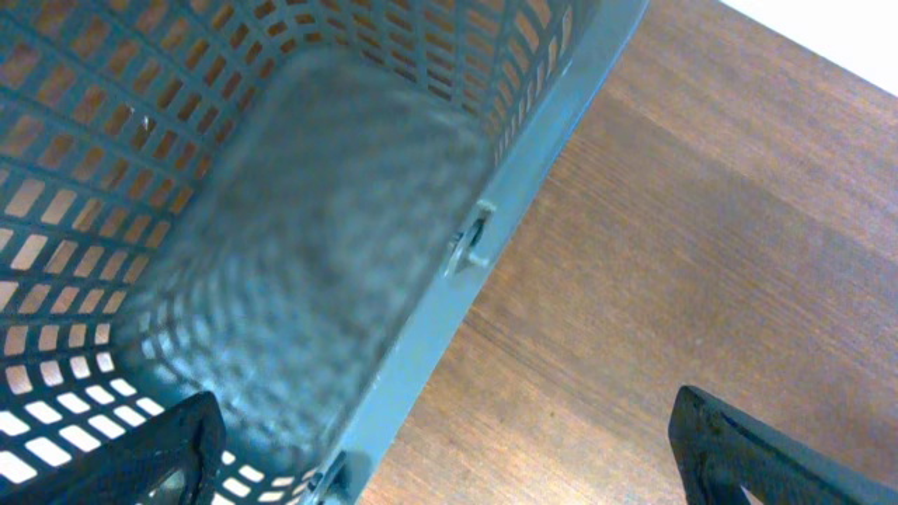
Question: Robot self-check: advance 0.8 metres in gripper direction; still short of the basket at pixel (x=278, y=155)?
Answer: no

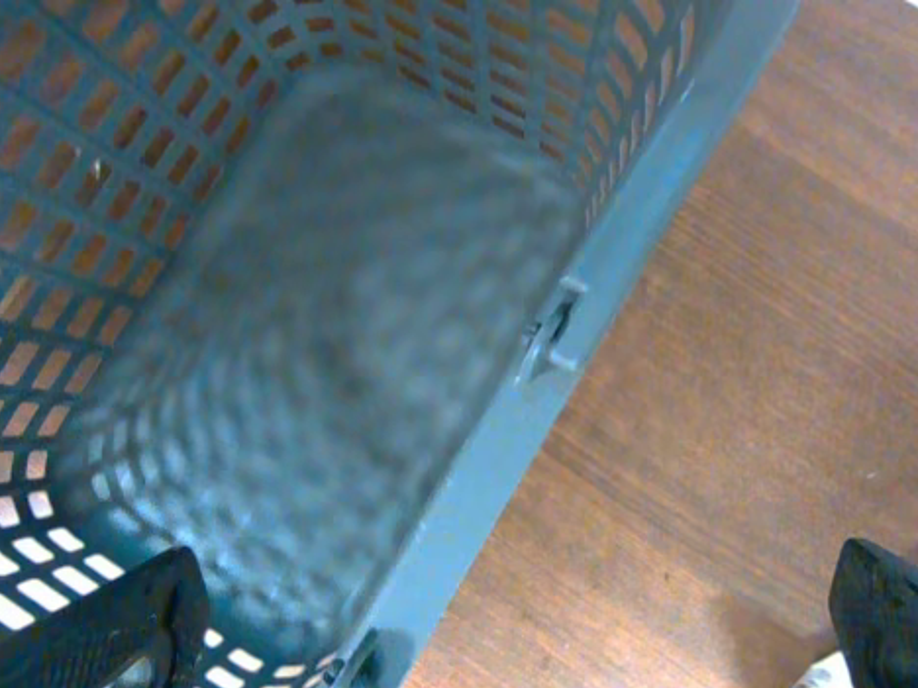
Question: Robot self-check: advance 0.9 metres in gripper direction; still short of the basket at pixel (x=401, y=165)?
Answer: no

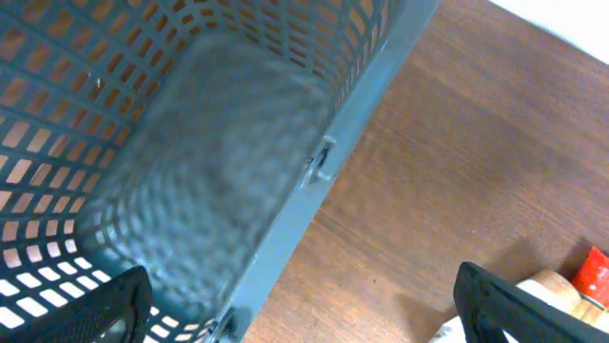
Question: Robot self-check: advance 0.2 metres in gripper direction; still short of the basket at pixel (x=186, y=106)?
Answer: yes

